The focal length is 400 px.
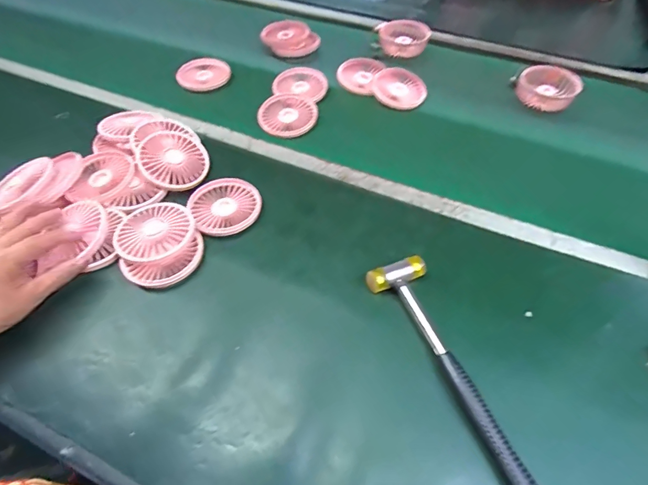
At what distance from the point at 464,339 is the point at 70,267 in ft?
1.37

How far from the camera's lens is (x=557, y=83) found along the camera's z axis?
66.5cm

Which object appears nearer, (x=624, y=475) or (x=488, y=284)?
(x=624, y=475)

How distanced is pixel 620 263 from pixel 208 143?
0.54 m

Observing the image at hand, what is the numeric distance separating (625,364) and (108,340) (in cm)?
50.9

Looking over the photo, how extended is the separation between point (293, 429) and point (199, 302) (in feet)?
0.53

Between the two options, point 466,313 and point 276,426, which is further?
point 466,313

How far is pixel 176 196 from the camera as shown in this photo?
51.8 centimetres

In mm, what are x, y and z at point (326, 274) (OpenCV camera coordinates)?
(3, 36, 450)

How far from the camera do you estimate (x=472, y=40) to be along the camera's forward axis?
29.89 inches

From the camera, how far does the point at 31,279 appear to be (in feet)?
1.29

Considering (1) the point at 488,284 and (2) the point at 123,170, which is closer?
(1) the point at 488,284

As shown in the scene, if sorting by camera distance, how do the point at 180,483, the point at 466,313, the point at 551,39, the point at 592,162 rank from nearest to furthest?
the point at 180,483 → the point at 466,313 → the point at 592,162 → the point at 551,39

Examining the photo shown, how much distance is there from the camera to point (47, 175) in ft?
1.57

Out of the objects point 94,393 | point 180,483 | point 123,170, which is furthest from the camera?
point 123,170

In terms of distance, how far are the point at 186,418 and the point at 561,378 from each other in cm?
35.4

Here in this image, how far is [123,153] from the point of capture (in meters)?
0.52

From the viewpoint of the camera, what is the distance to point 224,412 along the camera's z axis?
36.6cm

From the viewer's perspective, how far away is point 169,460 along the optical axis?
1.120ft

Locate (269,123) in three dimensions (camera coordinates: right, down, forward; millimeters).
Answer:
(-83, -183, 617)

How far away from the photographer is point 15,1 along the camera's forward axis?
2.299ft

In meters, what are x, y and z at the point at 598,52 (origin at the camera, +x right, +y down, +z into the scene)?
(0.689, -0.478, 1.010)

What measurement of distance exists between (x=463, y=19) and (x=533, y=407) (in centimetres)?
84.4
